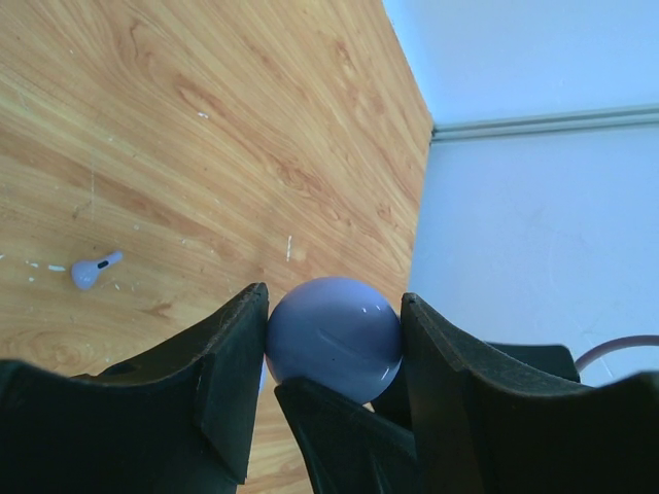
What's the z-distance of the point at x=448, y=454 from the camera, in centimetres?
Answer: about 8.3cm
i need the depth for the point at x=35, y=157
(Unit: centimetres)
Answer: about 21.0cm
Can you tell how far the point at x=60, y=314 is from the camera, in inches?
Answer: about 8.8in
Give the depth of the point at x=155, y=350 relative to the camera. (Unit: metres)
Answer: about 0.090m
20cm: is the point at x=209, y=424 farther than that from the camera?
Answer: no
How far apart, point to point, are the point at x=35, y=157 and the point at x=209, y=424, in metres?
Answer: about 0.201m
